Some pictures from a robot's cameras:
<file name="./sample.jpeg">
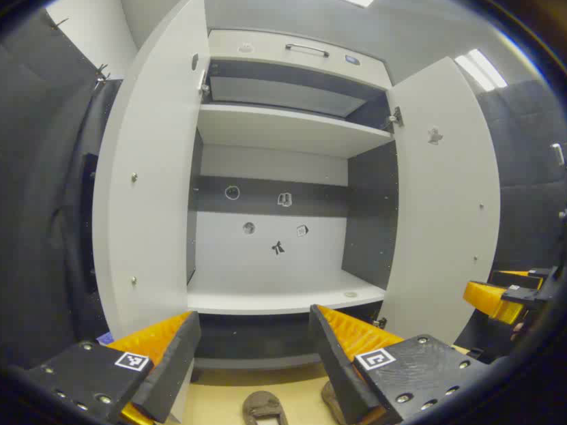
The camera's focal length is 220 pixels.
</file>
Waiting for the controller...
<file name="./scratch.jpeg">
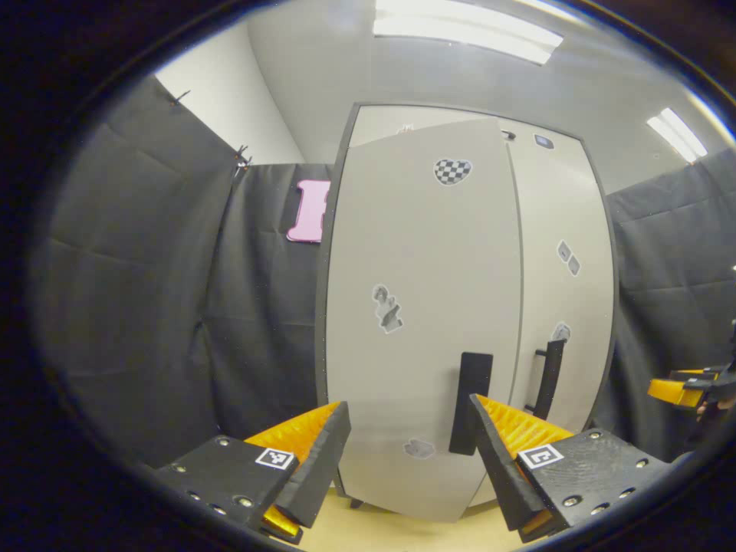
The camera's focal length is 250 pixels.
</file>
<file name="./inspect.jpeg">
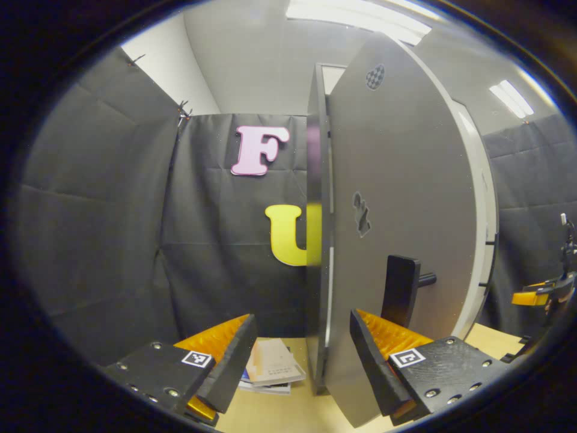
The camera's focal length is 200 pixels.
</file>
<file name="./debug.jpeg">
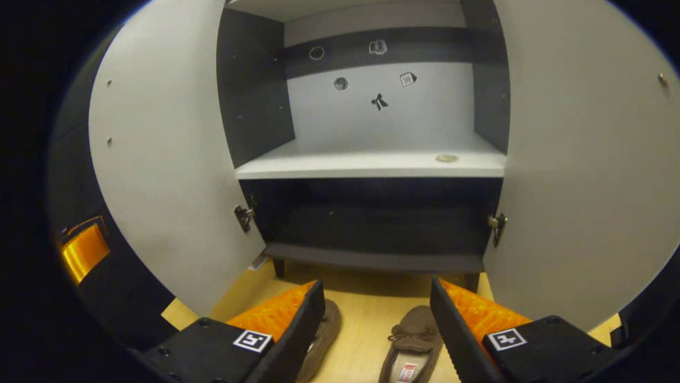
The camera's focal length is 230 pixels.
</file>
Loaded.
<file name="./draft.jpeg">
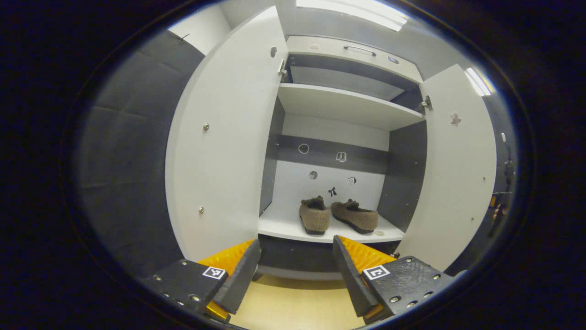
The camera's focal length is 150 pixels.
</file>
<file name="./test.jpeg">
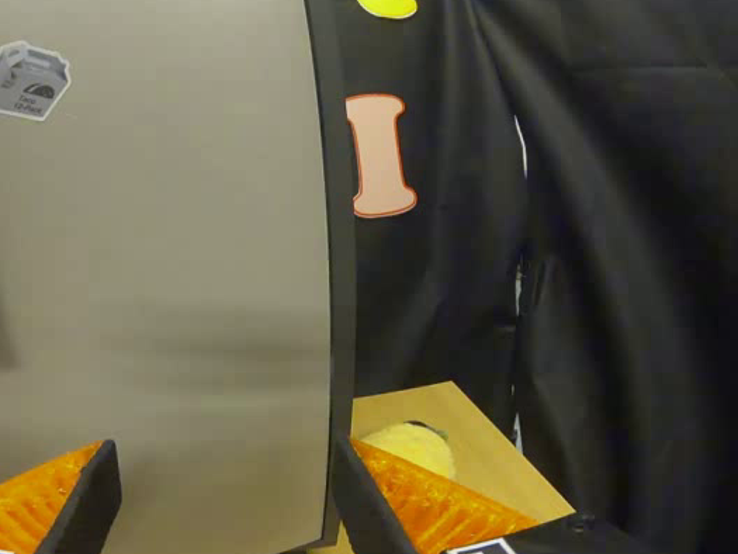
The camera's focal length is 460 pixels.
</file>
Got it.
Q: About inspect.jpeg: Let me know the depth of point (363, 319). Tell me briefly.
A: The image puts point (363, 319) at a depth of 11.5 centimeters.
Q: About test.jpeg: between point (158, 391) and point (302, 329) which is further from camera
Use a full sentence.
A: Of the pair point (158, 391) and point (302, 329), the one farther out is point (302, 329).
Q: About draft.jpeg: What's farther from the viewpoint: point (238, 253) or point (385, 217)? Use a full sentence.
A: Between point (238, 253) and point (385, 217), the one lying at greater depth is point (385, 217).
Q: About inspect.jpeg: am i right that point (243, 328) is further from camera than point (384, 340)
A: Yes.
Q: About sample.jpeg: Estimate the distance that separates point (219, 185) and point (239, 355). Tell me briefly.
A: Straight-line distance, point (219, 185) to point (239, 355): 52.5 centimeters.
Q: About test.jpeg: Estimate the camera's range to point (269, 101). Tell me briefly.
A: Judging by eye, point (269, 101) is 22.4 centimeters from the camera.
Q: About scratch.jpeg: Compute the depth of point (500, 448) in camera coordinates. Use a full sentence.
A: The estimated depth of point (500, 448) from the camera is 6.5 centimeters.
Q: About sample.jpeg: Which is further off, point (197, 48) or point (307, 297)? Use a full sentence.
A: Of point (197, 48) and point (307, 297), the camera is farther from point (307, 297).
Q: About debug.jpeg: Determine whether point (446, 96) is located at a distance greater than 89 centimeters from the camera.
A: No.
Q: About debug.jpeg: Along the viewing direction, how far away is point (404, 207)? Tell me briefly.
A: Point (404, 207) has a depth from the camera of 52.8 centimeters.
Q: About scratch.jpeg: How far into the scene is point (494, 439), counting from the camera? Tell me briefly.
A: Looking through the camera, point (494, 439) is about 7.3 centimeters away.
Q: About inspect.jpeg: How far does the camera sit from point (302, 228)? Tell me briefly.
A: Looking through the camera, point (302, 228) is about 56.2 centimeters away.
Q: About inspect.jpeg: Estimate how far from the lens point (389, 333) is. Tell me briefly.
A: Measured from the camera, point (389, 333) is 8.6 centimeters away.
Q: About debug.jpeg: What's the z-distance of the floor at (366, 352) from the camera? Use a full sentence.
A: The distance from the camera to the floor at (366, 352) is 29.8 centimeters.
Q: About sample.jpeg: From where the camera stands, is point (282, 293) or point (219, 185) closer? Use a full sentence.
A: Between point (282, 293) and point (219, 185), the one closer to the camera is point (282, 293).
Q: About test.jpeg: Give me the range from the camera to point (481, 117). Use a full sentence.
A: The estimated depth of point (481, 117) from the camera is 100.8 centimeters.
